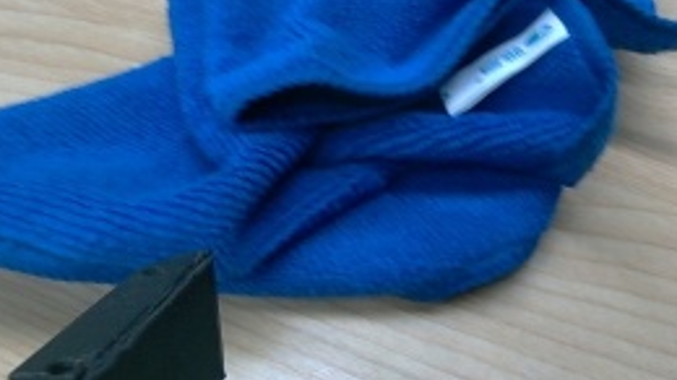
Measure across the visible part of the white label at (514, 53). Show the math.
Physical size ≈ 3.6 cm
Edge pixels: (443, 106), (559, 21)
Size in the image = √((559 − 443)² + (106 − 21)²) = 144 px
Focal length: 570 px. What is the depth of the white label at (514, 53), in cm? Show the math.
Distance = focal length × physical size ÷ size in the image = 570 × 3.6 ÷ 144 = 14.2 cm
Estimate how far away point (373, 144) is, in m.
0.14
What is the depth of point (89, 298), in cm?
13.9
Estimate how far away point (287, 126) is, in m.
0.13
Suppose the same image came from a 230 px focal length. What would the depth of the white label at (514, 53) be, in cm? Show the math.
Distance = focal length × physical size ÷ size in the image = 230 × 3.6 ÷ 144 = 5.8 cm
